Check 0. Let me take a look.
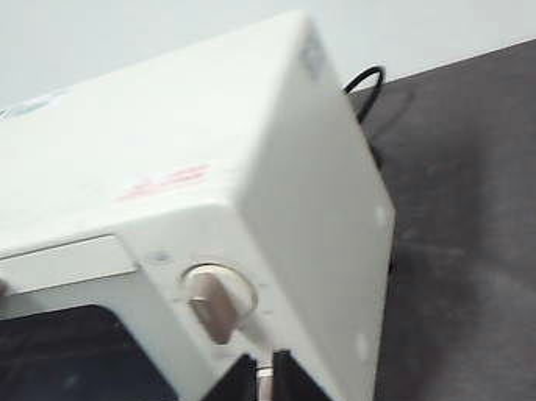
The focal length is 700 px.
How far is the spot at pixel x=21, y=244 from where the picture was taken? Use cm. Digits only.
34.7
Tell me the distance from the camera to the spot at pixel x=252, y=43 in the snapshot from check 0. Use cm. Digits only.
44.0
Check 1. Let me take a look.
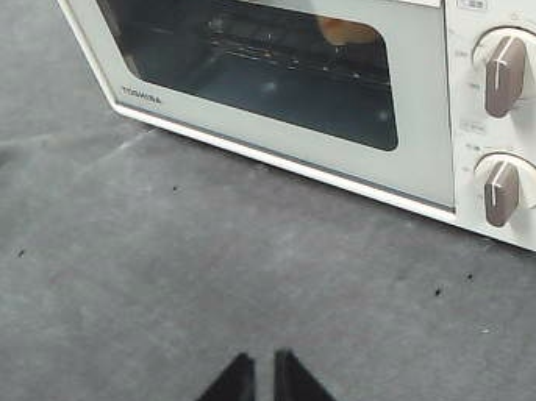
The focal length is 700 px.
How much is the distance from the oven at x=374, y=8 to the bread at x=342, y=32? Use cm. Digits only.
3.3
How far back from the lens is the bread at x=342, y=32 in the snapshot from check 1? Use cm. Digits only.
37.1
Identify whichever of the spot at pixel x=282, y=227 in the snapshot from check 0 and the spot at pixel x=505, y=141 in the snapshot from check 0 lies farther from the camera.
spot at pixel x=505, y=141 in the snapshot from check 0
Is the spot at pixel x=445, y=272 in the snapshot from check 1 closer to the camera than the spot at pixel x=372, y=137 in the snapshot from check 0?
Yes.
